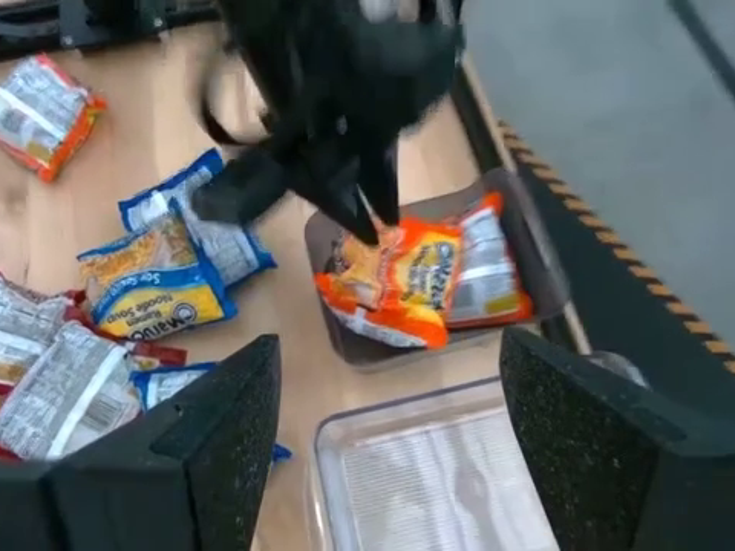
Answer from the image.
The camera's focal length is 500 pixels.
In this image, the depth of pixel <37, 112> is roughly 51.3cm.
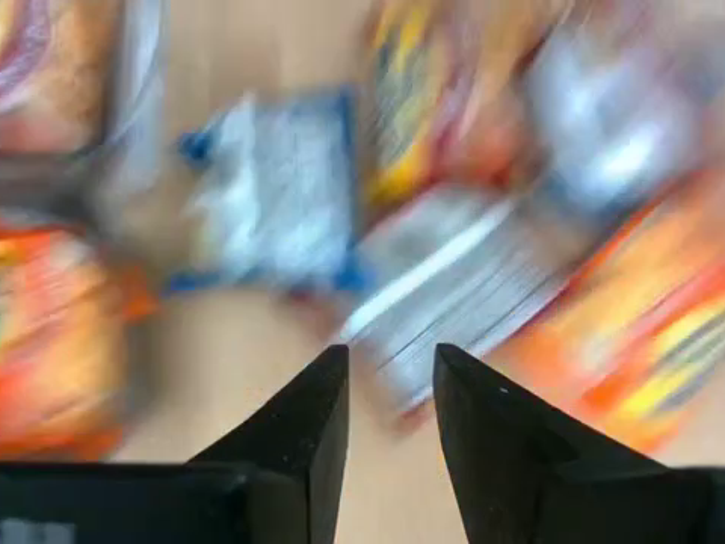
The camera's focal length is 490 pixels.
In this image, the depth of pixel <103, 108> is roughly 29.4cm.
